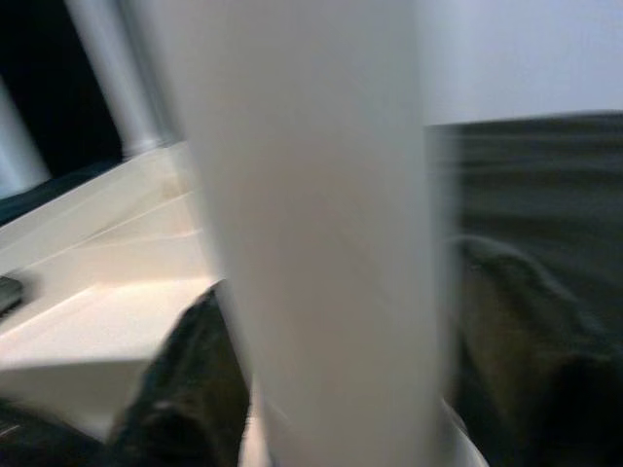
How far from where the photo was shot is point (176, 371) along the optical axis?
64 millimetres

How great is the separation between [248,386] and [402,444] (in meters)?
0.030

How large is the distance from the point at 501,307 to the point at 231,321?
0.155 ft

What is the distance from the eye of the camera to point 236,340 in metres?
0.070

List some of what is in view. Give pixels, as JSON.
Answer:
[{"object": "white post", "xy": [321, 234]}]

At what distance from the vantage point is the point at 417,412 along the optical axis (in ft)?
0.228

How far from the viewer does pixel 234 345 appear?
7.0cm

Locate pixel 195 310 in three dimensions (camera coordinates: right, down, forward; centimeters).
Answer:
(-2.3, 1.6, 7.6)

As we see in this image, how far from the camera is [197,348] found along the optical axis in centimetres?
6.8

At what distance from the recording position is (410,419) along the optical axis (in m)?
0.069

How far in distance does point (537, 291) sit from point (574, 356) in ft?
0.041

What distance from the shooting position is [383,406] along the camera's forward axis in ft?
0.221

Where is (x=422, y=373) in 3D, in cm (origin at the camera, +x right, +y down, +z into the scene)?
(1.9, 2.5, 6.8)

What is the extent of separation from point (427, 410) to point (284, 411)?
0.026 metres

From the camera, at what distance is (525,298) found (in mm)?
67
